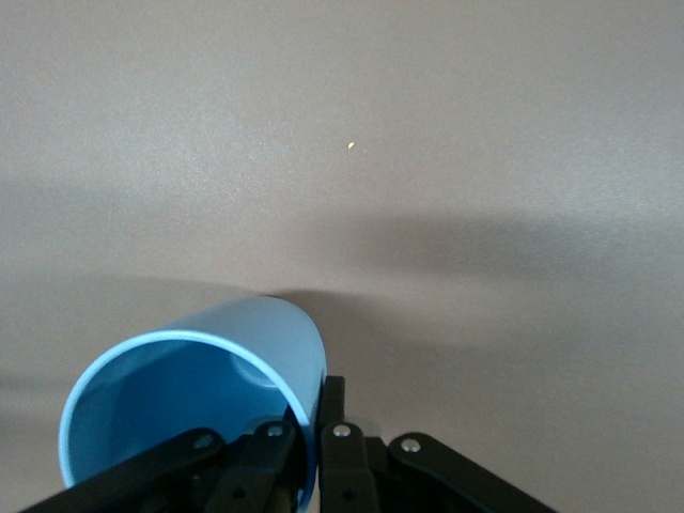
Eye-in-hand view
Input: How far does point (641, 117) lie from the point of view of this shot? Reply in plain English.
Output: The camera depth at point (641, 117) is 21.0 centimeters.
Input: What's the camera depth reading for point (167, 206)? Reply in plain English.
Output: Relative to the camera, point (167, 206) sits at a depth of 22.0 centimeters.
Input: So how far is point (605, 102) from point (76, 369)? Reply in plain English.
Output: A string stretched from point (605, 102) to point (76, 369) would measure 32.1 centimeters.
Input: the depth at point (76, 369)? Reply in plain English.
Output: In camera coordinates, point (76, 369) has a depth of 23.4 centimeters.
